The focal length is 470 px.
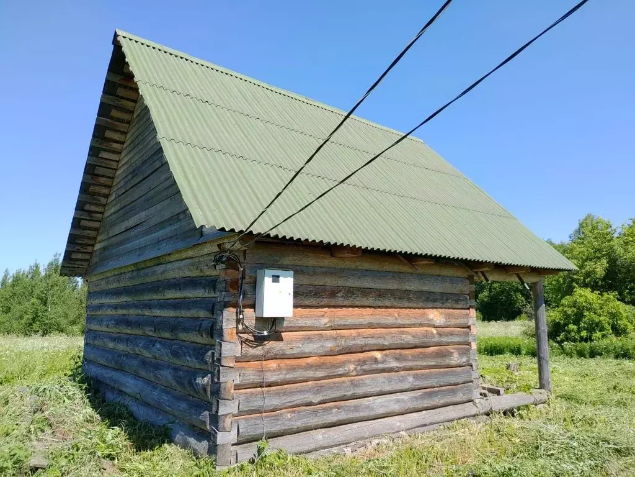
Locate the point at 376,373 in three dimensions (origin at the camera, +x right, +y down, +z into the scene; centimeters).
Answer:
(93, 211, 741)

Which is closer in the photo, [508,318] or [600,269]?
[600,269]

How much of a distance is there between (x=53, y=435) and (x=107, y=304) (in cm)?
399

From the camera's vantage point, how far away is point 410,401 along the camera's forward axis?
7805 mm

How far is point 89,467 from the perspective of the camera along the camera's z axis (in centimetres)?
570

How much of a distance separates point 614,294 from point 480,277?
2294 centimetres

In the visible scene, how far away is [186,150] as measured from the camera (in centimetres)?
681

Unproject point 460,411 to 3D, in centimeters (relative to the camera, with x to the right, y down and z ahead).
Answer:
(254, 306, 841)

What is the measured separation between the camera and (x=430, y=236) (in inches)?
325

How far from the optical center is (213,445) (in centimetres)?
573

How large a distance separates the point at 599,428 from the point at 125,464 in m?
7.03

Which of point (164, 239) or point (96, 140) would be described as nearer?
point (164, 239)

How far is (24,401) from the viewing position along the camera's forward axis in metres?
7.50

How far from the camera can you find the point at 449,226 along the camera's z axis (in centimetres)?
929

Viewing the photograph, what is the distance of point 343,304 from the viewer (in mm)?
7090

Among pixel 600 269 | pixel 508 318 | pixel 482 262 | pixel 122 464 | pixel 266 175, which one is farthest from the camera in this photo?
pixel 508 318

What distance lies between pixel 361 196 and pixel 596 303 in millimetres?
21046

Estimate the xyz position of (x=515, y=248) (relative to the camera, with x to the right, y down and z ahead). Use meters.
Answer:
(4.15, 0.20, 9.92)

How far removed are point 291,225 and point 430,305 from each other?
3.37 metres

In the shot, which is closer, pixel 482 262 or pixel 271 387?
pixel 271 387

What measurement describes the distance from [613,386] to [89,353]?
12434 millimetres

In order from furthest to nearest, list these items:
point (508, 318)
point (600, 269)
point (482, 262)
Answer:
point (508, 318) > point (600, 269) > point (482, 262)

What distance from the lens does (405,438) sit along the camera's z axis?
24.0 feet
